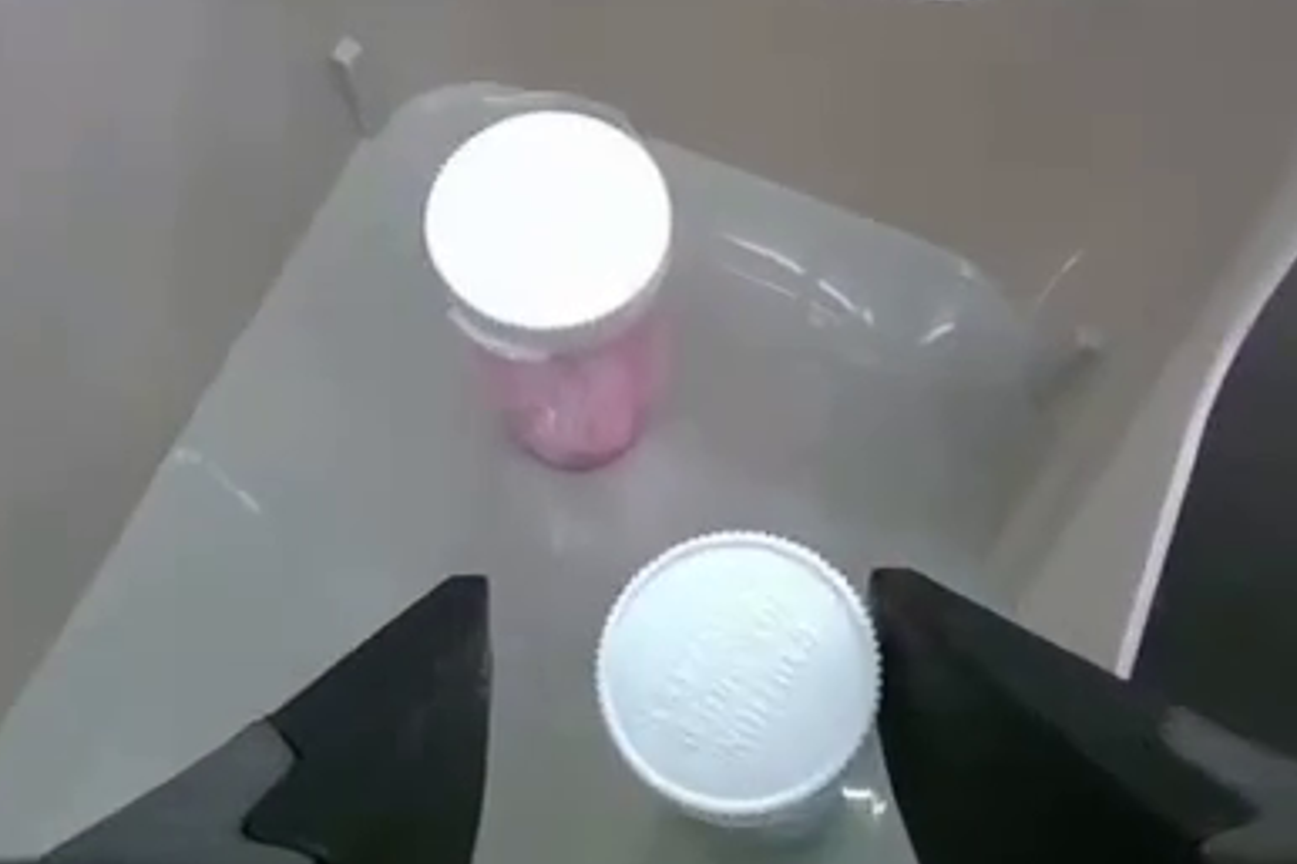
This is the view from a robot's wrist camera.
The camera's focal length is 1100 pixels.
A gripper closing on the white-capped bottle needs an opening of about 2.5 cm.
Straight-line distance, the white bin seen at (x=136, y=351) to the white-capped bottle seen at (x=730, y=680): 10.3 cm.
Comparing how far the white bin and the white-capped bottle are from the camera, the nearer is the white-capped bottle.
